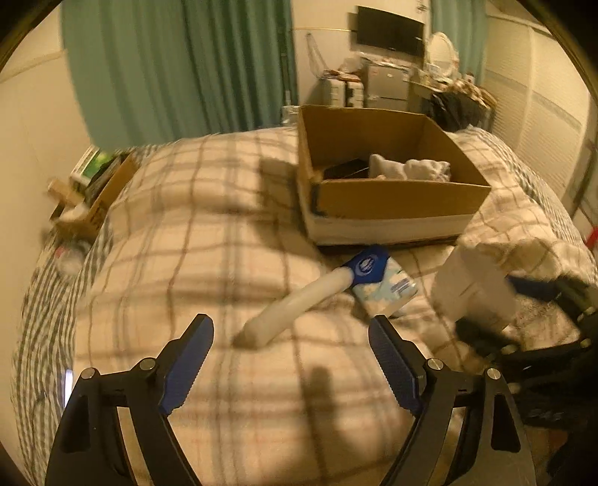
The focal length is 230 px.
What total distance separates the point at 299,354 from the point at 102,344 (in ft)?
0.535

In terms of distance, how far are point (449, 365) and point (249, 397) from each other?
0.183 m

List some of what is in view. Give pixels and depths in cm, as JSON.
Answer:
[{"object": "open cardboard box", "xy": [392, 202], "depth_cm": 19.3}, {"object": "blue-and-white tissue pack", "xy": [381, 280], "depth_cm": 20.5}, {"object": "white tube", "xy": [299, 307], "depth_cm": 17.1}, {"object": "plaid blanket", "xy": [187, 243], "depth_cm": 20.8}, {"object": "cluttered dresser", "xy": [392, 86], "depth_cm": 140.7}]

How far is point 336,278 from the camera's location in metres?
0.209

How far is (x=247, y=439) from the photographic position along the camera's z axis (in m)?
0.090

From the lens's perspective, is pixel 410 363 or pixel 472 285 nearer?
pixel 410 363

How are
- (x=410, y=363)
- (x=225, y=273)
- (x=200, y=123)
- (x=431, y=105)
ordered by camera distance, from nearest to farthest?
(x=410, y=363)
(x=225, y=273)
(x=431, y=105)
(x=200, y=123)

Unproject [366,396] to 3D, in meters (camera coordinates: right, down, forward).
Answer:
(0.049, 0.091, 0.123)

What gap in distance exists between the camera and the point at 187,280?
0.167m

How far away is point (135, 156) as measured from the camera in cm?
48.5

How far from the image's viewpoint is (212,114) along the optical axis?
1826 mm

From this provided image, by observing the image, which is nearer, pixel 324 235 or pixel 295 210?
pixel 324 235

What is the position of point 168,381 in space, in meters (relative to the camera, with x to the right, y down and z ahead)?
(-0.041, 0.042, 0.061)

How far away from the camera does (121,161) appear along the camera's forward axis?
36.6cm

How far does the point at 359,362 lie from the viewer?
0.149 meters

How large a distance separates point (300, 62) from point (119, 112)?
1.681 meters

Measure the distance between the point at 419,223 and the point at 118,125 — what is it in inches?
44.59

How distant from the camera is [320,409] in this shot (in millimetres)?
110
